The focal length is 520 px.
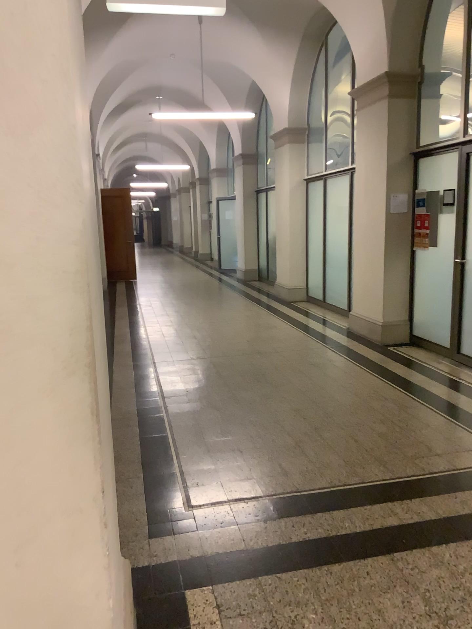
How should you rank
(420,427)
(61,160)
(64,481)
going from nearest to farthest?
(61,160) → (64,481) → (420,427)

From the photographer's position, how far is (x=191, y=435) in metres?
3.69

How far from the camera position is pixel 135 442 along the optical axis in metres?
3.59

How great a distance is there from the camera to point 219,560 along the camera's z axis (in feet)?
7.66

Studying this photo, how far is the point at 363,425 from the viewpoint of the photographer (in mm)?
3807

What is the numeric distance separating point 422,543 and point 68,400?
202cm

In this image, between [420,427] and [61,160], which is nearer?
[61,160]

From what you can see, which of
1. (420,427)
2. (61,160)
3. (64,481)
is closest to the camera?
(61,160)

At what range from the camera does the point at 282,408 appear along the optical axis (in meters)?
4.19

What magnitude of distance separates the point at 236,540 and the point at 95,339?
5.59ft

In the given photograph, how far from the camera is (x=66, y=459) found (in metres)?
1.10

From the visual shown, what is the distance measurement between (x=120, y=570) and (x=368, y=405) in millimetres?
3015

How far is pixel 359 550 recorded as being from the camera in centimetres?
238

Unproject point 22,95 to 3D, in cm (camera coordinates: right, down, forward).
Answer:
(-40, -40, 99)

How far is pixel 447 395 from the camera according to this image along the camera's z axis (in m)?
4.31

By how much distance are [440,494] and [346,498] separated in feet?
1.68

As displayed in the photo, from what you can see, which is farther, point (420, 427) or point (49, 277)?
point (420, 427)

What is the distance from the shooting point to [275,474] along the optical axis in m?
3.11

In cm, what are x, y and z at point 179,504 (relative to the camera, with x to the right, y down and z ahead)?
(-30, 105, 279)

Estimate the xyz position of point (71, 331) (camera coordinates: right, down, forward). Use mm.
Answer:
(-333, 49, 1066)

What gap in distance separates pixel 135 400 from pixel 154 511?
1742 millimetres

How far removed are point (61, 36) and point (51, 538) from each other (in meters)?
1.01
